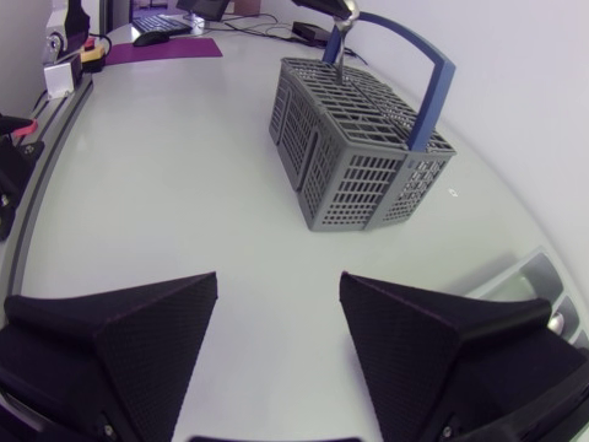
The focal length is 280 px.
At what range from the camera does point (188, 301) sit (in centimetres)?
8.5

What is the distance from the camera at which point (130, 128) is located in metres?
0.360

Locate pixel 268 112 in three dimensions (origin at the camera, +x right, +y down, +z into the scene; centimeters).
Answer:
(-4.6, -19.3, 46.9)

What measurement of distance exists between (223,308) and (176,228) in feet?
0.323

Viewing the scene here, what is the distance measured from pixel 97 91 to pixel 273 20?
4.194 feet

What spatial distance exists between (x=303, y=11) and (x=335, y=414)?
170.2 centimetres

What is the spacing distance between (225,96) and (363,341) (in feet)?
1.647

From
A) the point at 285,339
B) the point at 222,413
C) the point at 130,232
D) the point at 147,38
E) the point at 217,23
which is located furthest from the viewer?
the point at 217,23

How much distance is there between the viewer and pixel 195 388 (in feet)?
0.569

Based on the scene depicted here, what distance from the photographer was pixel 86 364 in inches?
1.37

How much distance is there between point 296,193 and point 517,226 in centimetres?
45.6

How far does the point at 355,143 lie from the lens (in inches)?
8.75

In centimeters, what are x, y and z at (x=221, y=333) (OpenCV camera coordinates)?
(-5.8, 9.2, 21.0)

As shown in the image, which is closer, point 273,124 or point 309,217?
point 309,217

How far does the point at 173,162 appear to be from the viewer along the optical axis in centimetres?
32.8

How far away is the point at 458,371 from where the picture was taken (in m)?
0.044

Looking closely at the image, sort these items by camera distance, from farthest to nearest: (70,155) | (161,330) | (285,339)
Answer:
(70,155)
(285,339)
(161,330)

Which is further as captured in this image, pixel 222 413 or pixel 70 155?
pixel 70 155

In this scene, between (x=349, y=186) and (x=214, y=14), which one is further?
(x=214, y=14)

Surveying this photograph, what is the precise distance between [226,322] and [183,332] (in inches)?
5.75

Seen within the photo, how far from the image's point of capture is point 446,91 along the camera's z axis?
0.194 metres

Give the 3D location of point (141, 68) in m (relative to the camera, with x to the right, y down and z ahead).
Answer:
(-0.368, -0.368, 0.527)

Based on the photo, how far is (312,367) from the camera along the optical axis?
0.207 meters
